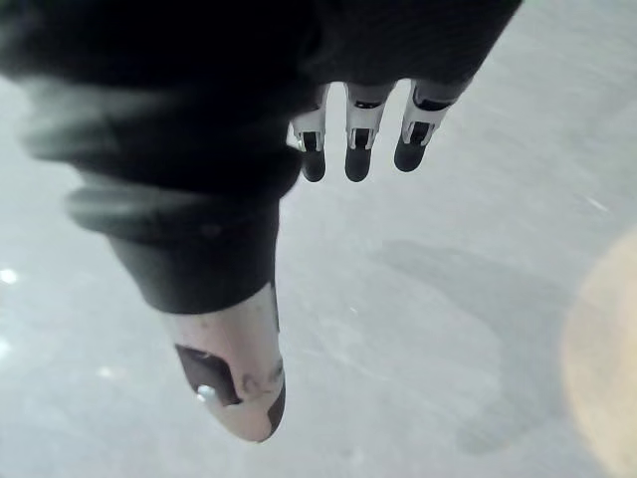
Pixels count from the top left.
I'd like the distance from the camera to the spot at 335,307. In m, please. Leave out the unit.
0.21
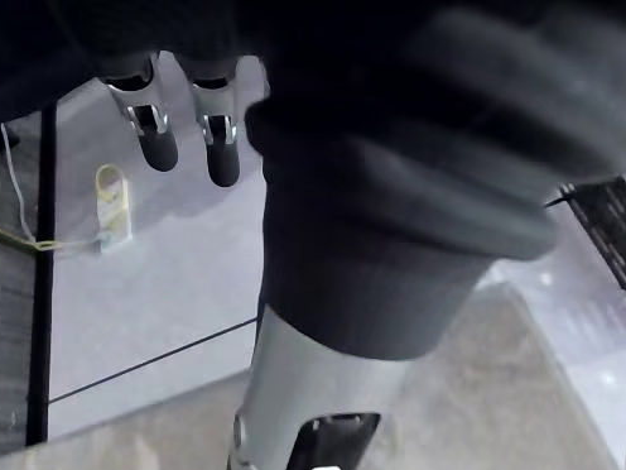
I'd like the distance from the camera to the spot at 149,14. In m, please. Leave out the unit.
0.06
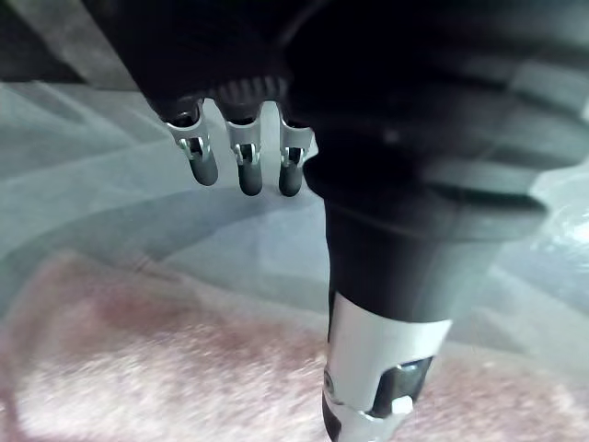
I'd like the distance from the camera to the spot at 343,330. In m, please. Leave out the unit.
0.07
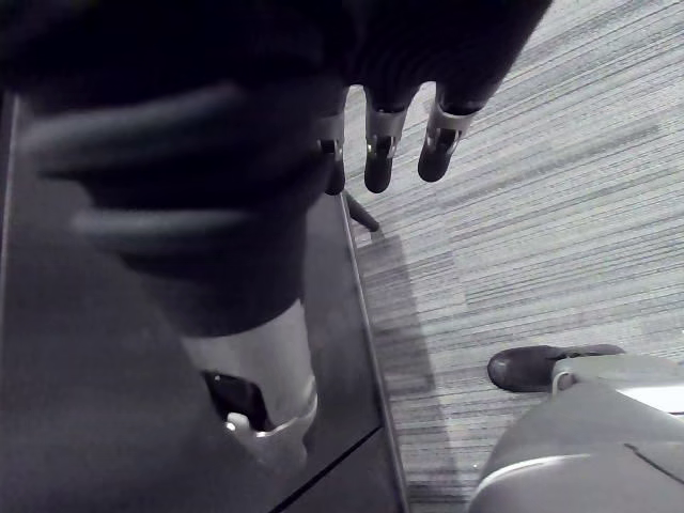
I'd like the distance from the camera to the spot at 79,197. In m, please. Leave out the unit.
0.16
